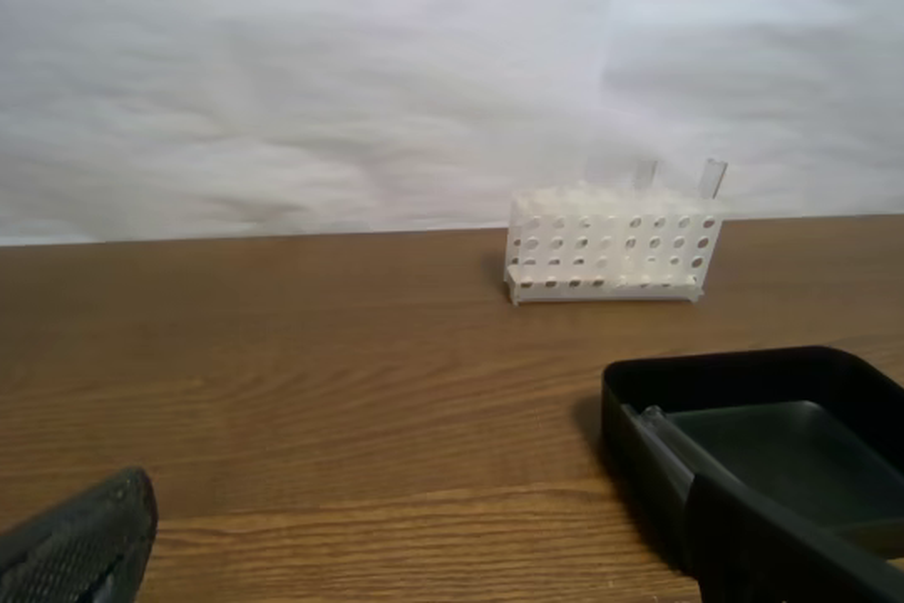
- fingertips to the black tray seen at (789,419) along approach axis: 0.24 m.
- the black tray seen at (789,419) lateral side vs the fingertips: Right.
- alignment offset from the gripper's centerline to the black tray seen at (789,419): Right by 0.24 m, down by 0.16 m.
